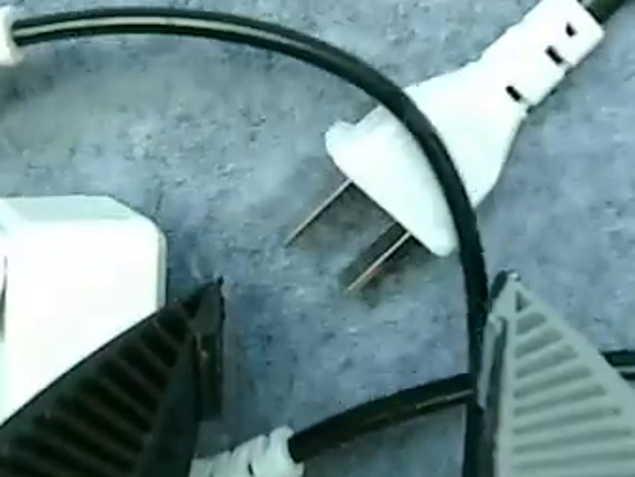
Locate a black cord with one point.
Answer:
(455, 213)

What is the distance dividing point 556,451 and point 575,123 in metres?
0.055

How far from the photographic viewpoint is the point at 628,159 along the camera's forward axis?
13.2cm

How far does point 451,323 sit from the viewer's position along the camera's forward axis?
146mm

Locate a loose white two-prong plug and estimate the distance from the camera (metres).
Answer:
[455,127], 0.125 metres

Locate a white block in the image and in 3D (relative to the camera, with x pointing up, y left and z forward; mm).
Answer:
(68, 287), at (-6, 32, 108)

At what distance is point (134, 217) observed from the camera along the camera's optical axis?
11.1cm

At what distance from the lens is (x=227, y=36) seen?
0.378 ft

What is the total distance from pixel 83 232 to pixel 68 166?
2.9cm

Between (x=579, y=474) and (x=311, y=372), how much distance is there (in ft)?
0.215

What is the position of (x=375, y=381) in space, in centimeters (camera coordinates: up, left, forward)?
(-2.5, -1.0, 15.1)

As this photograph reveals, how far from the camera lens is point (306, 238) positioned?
5.45 inches

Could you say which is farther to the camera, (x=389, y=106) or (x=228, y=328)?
(x=228, y=328)

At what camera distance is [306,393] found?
0.501 ft

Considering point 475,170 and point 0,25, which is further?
point 475,170

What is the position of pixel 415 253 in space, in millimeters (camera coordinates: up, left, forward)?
(-2, -16, 140)

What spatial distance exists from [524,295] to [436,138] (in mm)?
25

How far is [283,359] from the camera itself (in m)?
0.149

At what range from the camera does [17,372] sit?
0.110 metres

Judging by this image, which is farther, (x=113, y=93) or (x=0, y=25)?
(x=113, y=93)
